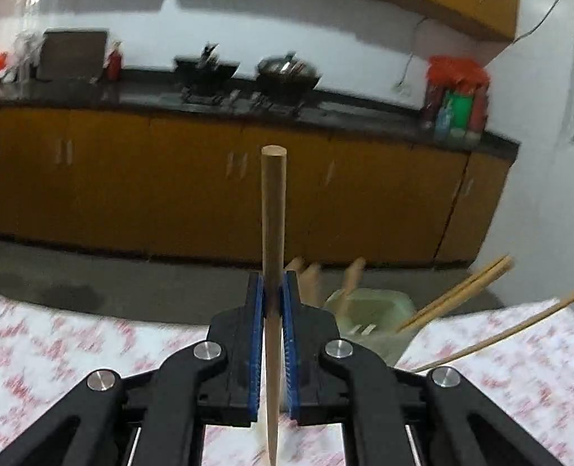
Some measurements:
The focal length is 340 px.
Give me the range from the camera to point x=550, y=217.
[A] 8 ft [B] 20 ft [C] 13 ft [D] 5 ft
[D] 5 ft
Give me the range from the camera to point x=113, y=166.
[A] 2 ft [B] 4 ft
[B] 4 ft
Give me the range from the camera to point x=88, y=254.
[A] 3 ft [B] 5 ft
[B] 5 ft
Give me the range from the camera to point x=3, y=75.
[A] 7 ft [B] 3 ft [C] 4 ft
[C] 4 ft
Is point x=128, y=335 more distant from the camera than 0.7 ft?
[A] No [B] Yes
[B] Yes
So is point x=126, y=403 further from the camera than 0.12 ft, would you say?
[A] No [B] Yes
[B] Yes
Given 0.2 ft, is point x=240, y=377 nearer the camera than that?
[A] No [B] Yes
[A] No
